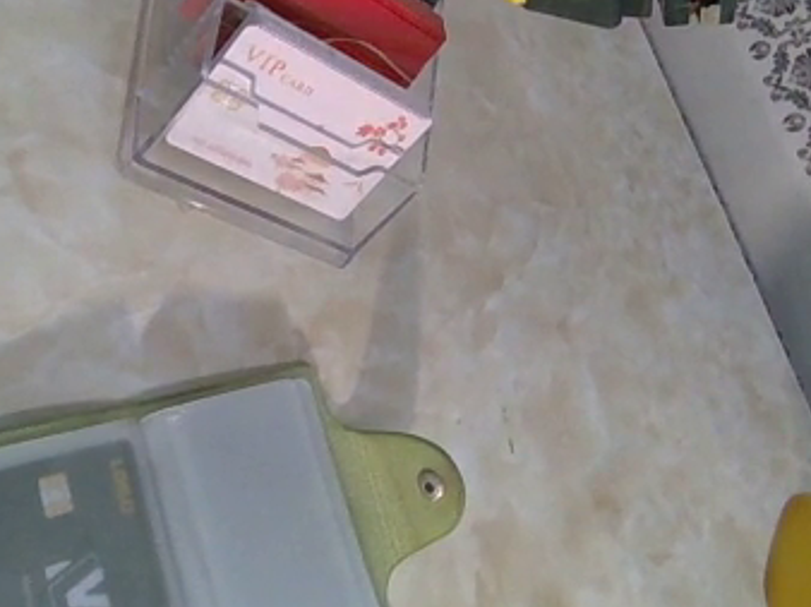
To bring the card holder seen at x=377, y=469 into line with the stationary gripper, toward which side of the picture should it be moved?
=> Left.
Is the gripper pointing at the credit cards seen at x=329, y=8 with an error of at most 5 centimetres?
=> Yes.
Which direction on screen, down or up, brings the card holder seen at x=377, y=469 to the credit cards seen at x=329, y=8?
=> Up.
